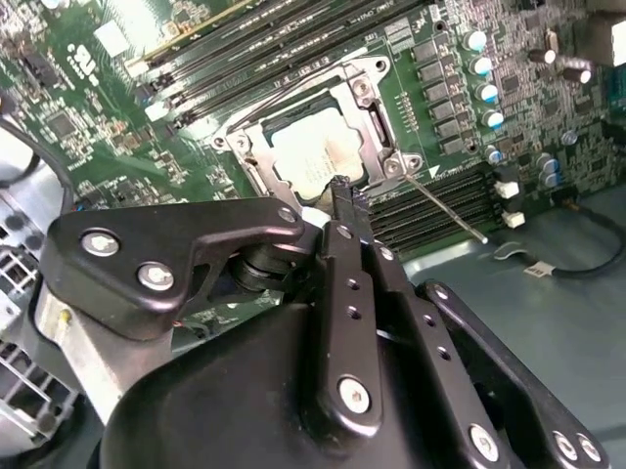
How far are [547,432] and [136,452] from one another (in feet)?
0.250

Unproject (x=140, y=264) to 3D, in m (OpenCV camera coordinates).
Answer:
(-0.032, 0.006, 0.072)

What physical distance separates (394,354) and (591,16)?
0.191 metres

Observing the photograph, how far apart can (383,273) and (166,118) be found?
141mm

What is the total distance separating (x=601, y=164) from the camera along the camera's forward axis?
0.217 meters

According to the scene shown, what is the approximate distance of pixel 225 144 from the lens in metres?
0.213

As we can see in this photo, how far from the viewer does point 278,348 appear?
0.242ft

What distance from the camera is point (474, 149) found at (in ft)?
0.702

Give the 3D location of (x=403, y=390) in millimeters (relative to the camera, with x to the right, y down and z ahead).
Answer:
(19, 32, 78)

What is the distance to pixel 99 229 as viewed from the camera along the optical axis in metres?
0.075

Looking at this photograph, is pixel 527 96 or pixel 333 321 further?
pixel 527 96

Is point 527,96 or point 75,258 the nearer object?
point 75,258

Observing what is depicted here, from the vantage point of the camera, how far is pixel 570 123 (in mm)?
206

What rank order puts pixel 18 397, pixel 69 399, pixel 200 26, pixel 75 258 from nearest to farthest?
pixel 75 258 → pixel 200 26 → pixel 18 397 → pixel 69 399

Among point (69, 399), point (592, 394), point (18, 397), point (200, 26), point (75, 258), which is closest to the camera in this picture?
point (75, 258)

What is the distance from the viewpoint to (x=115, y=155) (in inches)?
8.61

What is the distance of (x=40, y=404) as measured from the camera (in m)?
0.229

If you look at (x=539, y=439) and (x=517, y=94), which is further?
(x=517, y=94)

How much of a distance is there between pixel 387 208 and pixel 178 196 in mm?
124

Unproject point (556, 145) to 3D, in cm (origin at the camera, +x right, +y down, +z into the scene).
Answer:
(13.5, -4.8, 21.3)

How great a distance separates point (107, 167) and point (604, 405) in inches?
10.22

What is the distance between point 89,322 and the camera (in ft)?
0.228

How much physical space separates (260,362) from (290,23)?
0.543 feet
